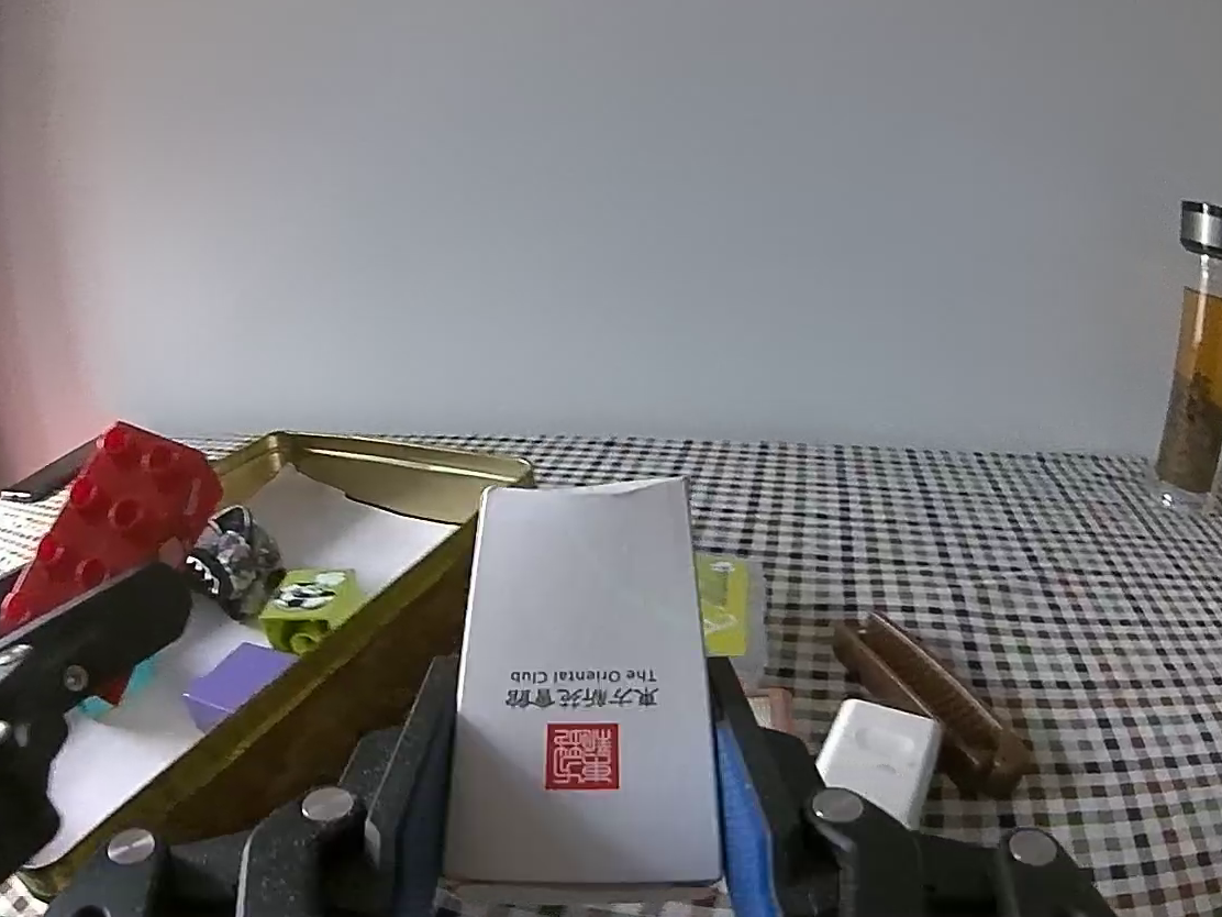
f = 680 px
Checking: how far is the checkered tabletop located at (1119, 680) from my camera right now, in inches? The depth is 8.0 in.
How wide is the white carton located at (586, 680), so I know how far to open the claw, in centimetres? Just about 3.7 cm.
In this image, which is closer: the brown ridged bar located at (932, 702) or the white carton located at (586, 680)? the white carton
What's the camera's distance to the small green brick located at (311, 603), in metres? The depth is 0.238 m.
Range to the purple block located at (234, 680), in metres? I'd say 0.211 m.
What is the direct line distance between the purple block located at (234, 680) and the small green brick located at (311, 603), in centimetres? My estimate is 4.3 cm.
